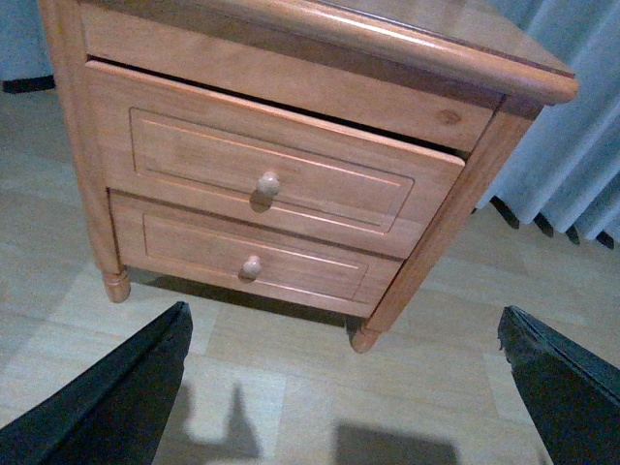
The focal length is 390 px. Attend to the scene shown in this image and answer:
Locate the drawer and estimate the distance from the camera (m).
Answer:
(175, 145), 0.381 m

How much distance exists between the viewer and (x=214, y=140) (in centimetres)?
37.3

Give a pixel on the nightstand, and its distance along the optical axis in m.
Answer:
(465,203), 0.399 m

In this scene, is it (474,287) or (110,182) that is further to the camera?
(474,287)

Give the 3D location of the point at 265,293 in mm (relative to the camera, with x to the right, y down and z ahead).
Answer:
(-64, 80, 566)

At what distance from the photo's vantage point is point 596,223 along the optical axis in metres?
1.053

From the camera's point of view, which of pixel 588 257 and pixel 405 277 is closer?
pixel 405 277

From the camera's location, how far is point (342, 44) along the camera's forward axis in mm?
302

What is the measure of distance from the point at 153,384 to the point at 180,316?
0.68 inches

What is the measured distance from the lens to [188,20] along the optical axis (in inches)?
12.08

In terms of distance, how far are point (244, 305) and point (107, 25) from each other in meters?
0.457

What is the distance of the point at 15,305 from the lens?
571 millimetres

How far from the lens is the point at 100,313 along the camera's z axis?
23.29 inches

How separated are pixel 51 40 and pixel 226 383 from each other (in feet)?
1.517

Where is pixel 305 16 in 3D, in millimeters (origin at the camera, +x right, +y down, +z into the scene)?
(-3, -165, 287)

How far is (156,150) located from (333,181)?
0.181 meters

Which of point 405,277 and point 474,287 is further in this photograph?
point 474,287

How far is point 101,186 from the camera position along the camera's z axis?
427 mm

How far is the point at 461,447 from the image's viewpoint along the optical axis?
589 mm
